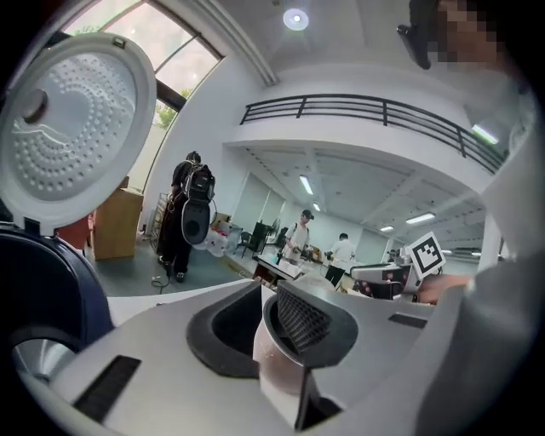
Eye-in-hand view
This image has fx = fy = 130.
[request] Okay, the spot at pixel 313,112 versus the spot at pixel 174,175: which one's closer to the camera?
[reply] spot at pixel 174,175
[request] Okay, the spot at pixel 178,123 versus the spot at pixel 330,167: which one's closer to the camera?
[reply] spot at pixel 178,123
[request] Okay, the spot at pixel 275,284 versus the spot at pixel 248,210: which one's closer to the camera?
[reply] spot at pixel 275,284
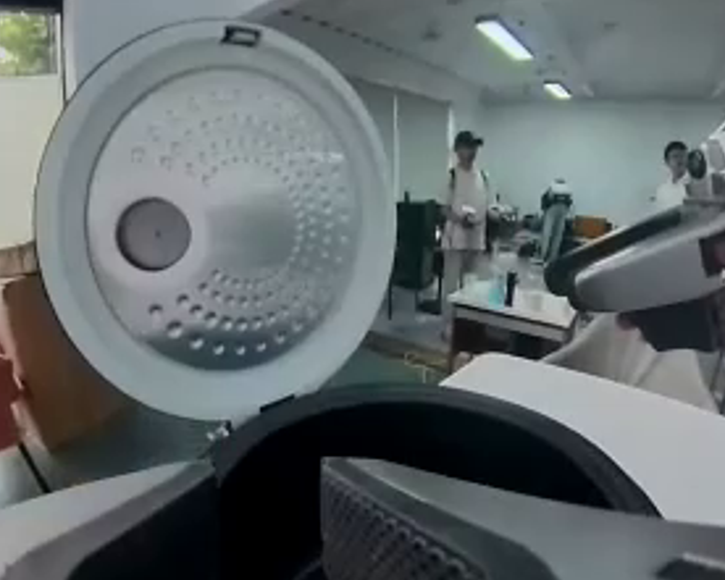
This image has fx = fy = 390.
[request] Okay, the spot at pixel 101,345 versus the spot at pixel 542,3: which one's closer to the camera?
[reply] spot at pixel 101,345
[request] Okay, the spot at pixel 353,371 versus the spot at pixel 135,431: which one's closer to the camera?
[reply] spot at pixel 135,431
[request] Okay, the spot at pixel 174,166 versus the spot at pixel 135,460: which one's closer to the camera?
[reply] spot at pixel 174,166
